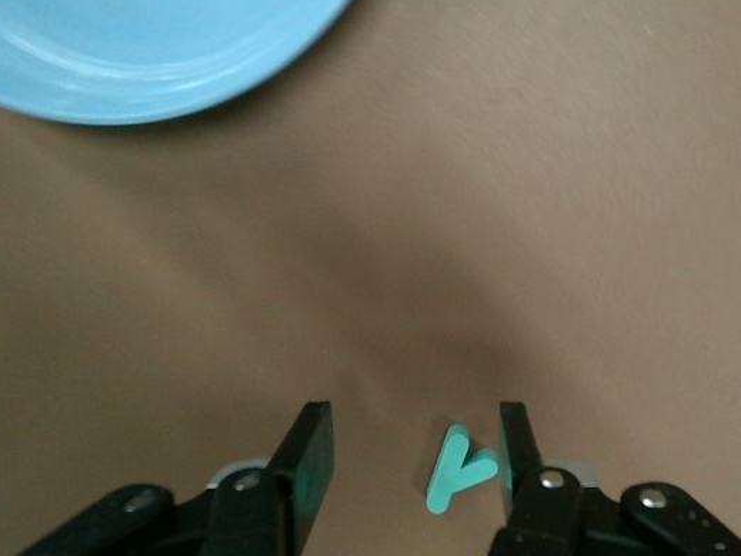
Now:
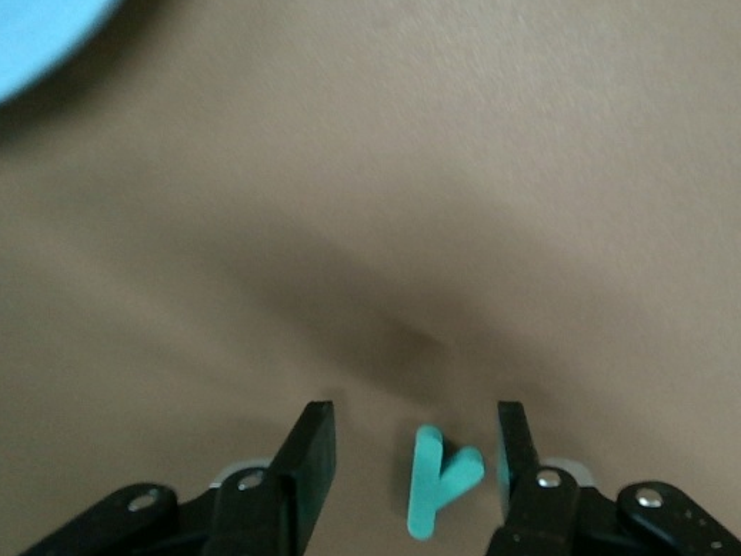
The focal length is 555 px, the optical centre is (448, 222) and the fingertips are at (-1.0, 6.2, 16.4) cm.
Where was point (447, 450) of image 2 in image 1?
[472, 445]
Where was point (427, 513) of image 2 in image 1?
[445, 495]
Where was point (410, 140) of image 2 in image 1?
[494, 197]
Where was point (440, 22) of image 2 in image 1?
[540, 109]
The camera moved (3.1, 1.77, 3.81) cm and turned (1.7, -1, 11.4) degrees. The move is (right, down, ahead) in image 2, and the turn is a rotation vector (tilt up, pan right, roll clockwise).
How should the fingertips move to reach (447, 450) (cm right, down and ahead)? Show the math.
In image 1: (472, 445)
Lens distortion: small
Without the rotation = (472, 445) rotated by (-1.7, 1, -11.4) degrees = (528, 454)
Disparity in x = 528 - 447 = 81 px
Pixels from centre = 528 - 448 = 80 px
Depth = (focal length * move right - pixels from centre * move ahead) / disparity = (555 * 3.1 - 80 * 3.81) / 81 = (1720.5 - 304.8) / 81 = 1415.7 / 81 = 17.5 cm
Right of the camera = (x - centre x) * depth / focal length = (447 - 448) * 17.5 / 555 = 0.0 cm
Down from the camera = (y - centre y) * depth / focal length = (450 - 222) * 17.5 / 555 = 7.2 cm
Offset = (right, down, depth) - fingertips = (0.0, 7.2, 17.5) - (-1.0, 6.2, 16.4) = (1.0, 1.0, 1.1) cm
Would the fingertips close on that exact spot? maybe
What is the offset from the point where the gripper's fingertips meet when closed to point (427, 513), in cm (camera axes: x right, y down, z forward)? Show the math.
In image 1: (445, 495)
Lens distortion: small
Without the rotation = (445, 495) rotated by (-1.7, 1, -11.4) degrees = (511, 510)
Disparity in x = 511 - 427 = 84 px
Pixels from centre = 511 - 448 = 63 px
Depth = (focal length * move right - pixels from centre * move ahead) / disparity = (555 * 3.1 - 63 * 3.81) / 84 = (1720.5 - 240.03) / 84 = 1480.47 / 84 = 17.6 cm
Right of the camera = (x - centre x) * depth / focal length = (427 - 448) * 17.6 / 555 = -0.7 cm
Down from the camera = (y - centre y) * depth / focal length = (513 - 222) * 17.6 / 555 = 9.2 cm
Offset = (right, down, depth) - fingertips = (-0.7, 9.2, 17.6) - (-1.0, 6.2, 16.4) = (0.3, 3.0, 1.2) cm
Would the fingertips close on that exact spot? no
